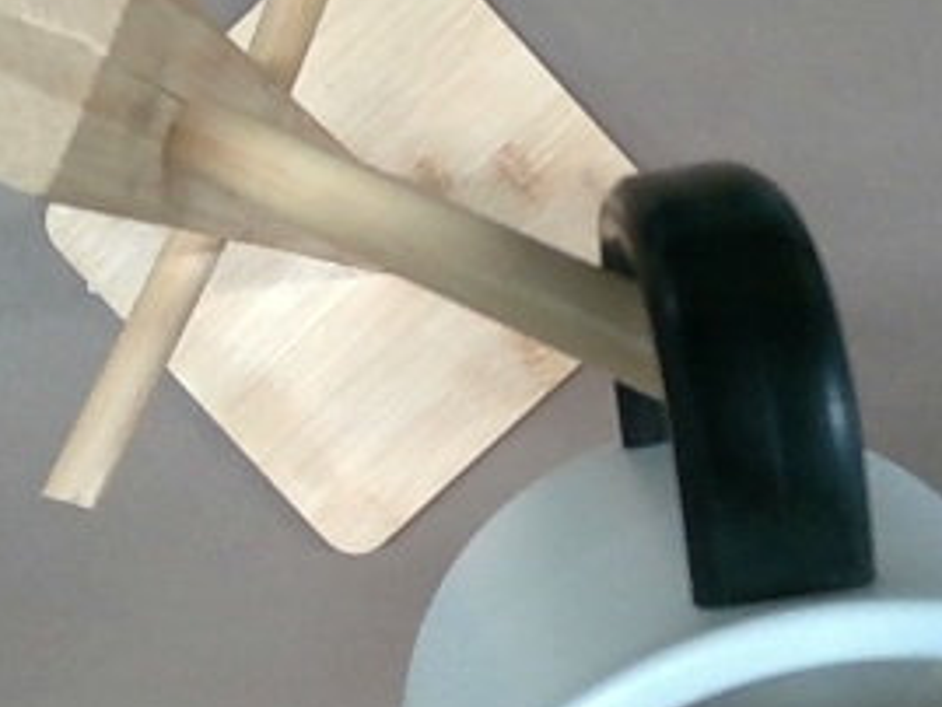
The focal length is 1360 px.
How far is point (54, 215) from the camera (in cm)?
46.0
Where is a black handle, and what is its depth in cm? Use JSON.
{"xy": [754, 397], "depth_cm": 10.9}
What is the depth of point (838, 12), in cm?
45.3
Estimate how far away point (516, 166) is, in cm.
45.0
